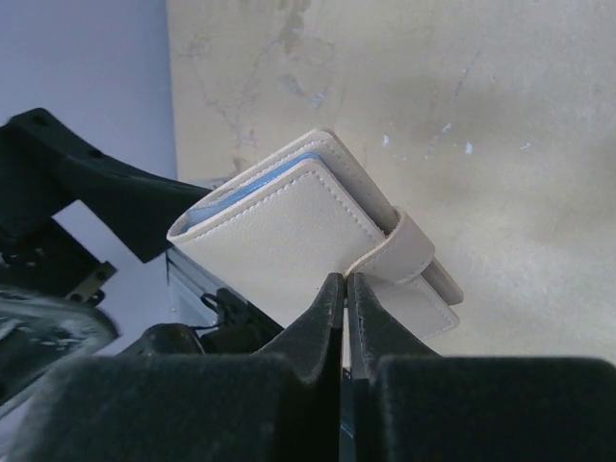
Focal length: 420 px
Q: Find the card holder. Give the pixel, then the depth in cm.
A: 310,236, 14.6 cm
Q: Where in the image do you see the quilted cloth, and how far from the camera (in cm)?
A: Not in this picture
Q: the depth at the spot at pixel 230,175? Answer in cm.
A: 51.9
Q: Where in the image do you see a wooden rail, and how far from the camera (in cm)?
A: Not found
Q: I want the one farther from the camera, the spot at pixel 518,438 or the spot at pixel 79,272.
A: spot at pixel 79,272
